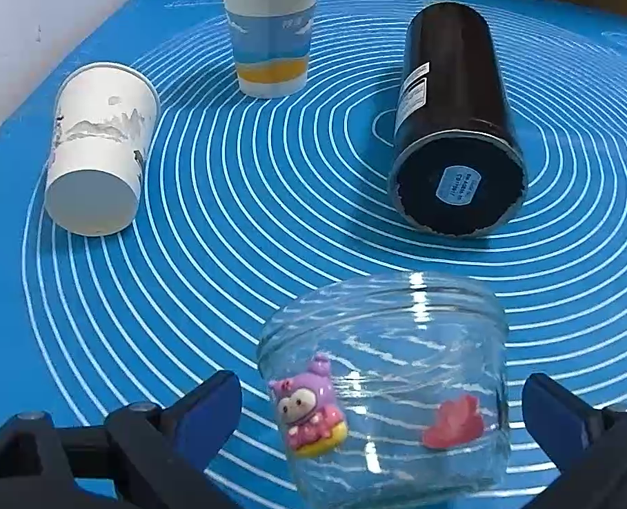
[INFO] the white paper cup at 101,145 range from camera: 236 mm
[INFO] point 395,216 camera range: 269 mm
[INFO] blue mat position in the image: 625,234
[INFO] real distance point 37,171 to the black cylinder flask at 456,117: 266 mm
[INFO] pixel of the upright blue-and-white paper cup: 271,27
